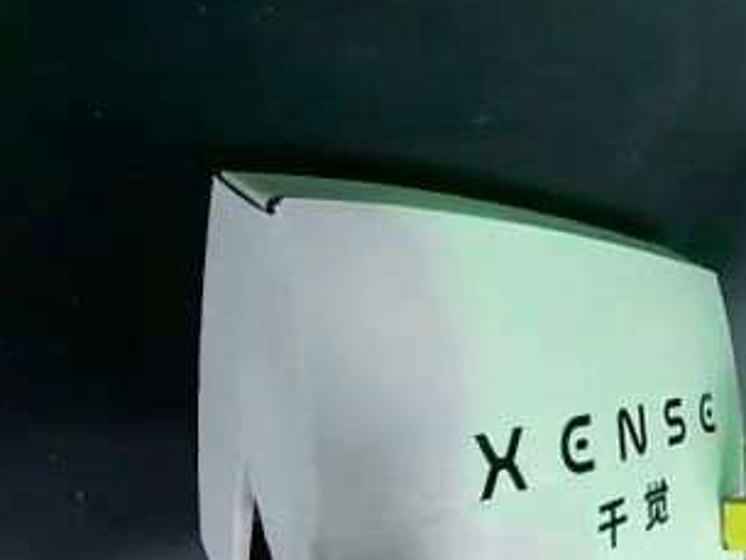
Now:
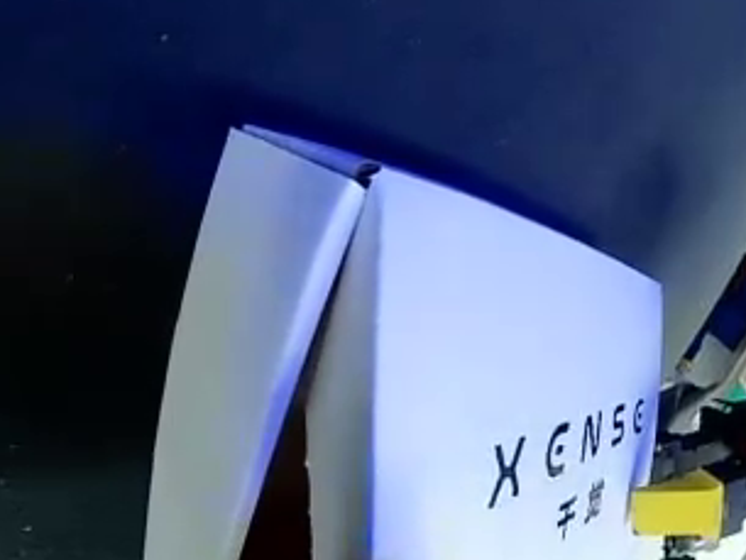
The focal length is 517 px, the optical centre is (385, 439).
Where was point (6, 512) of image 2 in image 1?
[60, 482]
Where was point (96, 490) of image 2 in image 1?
[133, 467]
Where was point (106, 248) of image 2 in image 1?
[97, 281]
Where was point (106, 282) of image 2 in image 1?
[104, 305]
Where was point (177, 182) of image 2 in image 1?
[140, 223]
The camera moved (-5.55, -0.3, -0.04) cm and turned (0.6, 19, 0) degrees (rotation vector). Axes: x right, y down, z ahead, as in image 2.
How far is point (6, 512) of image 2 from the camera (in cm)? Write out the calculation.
Match in image 1: (60, 482)
Lens distortion: too large to triangulate
Depth ≈ 10.7 cm
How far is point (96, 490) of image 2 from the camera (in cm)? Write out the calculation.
Match in image 1: (133, 467)
Lens distortion: too large to triangulate
Depth ≈ 12.6 cm
